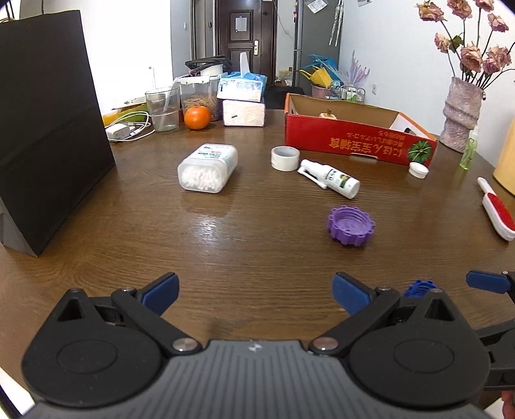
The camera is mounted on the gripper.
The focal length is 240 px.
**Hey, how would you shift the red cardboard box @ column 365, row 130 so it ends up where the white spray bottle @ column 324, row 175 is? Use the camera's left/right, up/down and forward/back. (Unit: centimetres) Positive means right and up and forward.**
[-10.5, -10.0, -6.2]

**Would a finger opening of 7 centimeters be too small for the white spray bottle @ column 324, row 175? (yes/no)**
no

